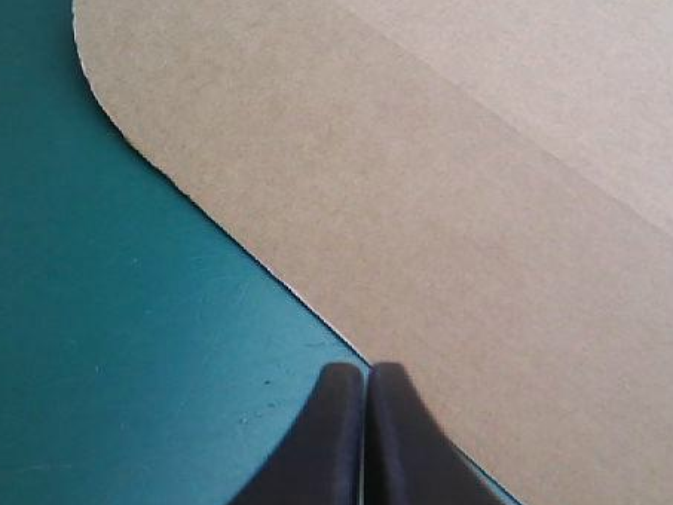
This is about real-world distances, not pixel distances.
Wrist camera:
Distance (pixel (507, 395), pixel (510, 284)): 1.7 in
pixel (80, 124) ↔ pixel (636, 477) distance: 9.8 in
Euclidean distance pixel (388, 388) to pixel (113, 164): 8.7 in
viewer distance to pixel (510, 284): 10.7 in
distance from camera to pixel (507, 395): 9.9 in
